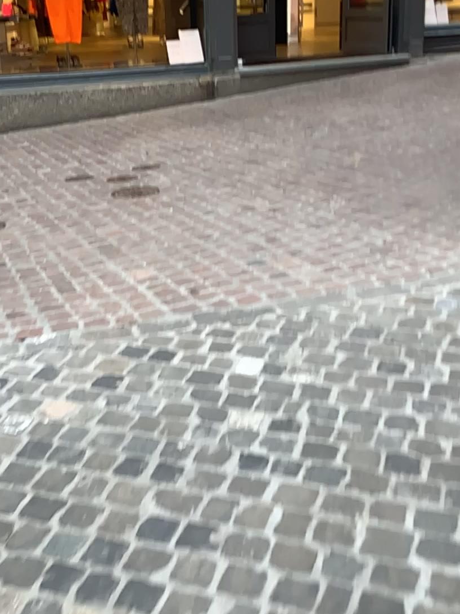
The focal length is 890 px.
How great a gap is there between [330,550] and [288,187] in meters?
3.01

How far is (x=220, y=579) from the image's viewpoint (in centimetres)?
194

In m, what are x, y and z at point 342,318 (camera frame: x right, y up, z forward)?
(0.39, -0.04, 3.08)

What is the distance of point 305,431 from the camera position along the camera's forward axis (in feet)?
7.98

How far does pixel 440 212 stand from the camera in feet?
13.6

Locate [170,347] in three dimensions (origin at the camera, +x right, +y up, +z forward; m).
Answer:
(-0.20, -0.13, 2.94)

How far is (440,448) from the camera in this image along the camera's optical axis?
2333 millimetres

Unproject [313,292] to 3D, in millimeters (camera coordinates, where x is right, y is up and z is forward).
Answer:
(309, 53, 3317)

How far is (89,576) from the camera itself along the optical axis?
6.48 feet

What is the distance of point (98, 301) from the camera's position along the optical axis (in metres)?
3.37

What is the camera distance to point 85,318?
3222 mm

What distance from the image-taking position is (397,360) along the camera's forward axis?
2.78 meters

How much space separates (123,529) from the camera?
2101 mm
